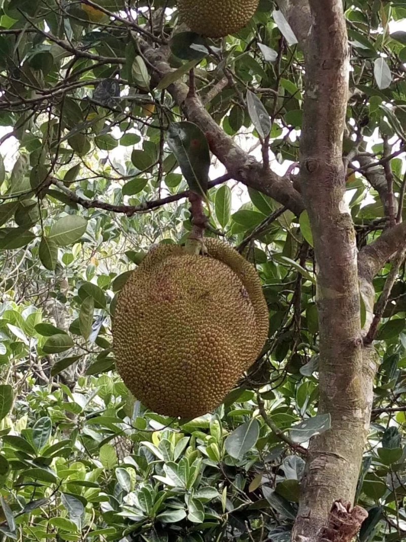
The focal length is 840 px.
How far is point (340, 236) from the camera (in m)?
1.37
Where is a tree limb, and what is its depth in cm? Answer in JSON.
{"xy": [223, 140], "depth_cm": 164.4}
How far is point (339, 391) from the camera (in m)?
1.36
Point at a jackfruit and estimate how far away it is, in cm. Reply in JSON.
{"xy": [189, 327], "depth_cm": 150.4}
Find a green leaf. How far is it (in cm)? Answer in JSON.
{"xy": [191, 154], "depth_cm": 152.4}
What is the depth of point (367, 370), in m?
1.41
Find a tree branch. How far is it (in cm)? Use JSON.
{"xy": [128, 207], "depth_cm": 172.8}
